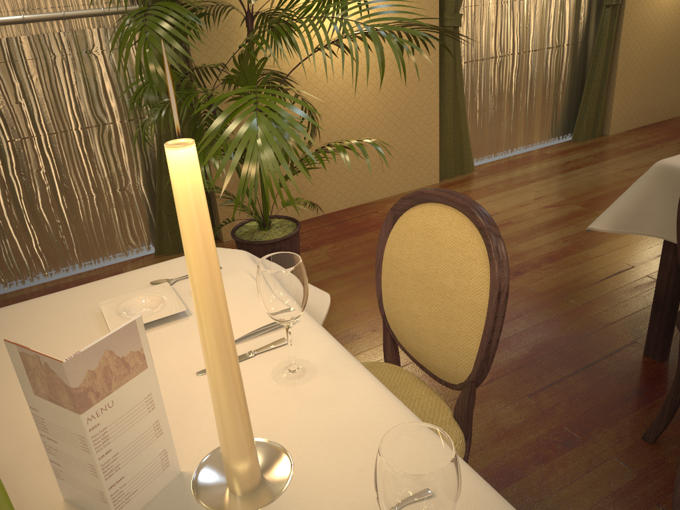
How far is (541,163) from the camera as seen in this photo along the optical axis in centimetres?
450

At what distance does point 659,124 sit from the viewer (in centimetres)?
525

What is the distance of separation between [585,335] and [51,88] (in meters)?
2.80

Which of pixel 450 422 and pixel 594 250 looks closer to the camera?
pixel 450 422

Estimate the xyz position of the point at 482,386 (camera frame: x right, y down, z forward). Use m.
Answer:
(0.53, 0.48, 2.17)

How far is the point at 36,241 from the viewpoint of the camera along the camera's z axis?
3195 mm

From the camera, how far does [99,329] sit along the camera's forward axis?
127 cm

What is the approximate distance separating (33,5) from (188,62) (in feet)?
2.51

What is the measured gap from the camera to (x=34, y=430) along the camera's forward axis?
99cm

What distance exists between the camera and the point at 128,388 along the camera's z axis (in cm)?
76

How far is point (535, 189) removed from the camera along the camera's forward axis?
3992mm

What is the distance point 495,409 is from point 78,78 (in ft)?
8.45

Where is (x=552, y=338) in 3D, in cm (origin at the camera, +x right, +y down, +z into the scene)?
(87, 34, 242)

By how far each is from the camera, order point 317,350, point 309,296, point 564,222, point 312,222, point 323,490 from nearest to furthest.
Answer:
point 323,490 < point 317,350 < point 309,296 < point 564,222 < point 312,222

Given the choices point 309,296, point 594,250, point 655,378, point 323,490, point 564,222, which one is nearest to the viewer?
point 323,490

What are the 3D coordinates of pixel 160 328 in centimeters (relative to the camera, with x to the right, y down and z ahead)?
(-38, 16, 126)

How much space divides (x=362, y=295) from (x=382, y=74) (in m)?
1.04

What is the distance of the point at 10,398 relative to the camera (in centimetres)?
107

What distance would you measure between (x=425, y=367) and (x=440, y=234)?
0.36 meters

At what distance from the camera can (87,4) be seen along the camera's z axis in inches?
118

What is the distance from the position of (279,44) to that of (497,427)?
5.39 feet

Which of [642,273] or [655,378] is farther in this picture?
[642,273]
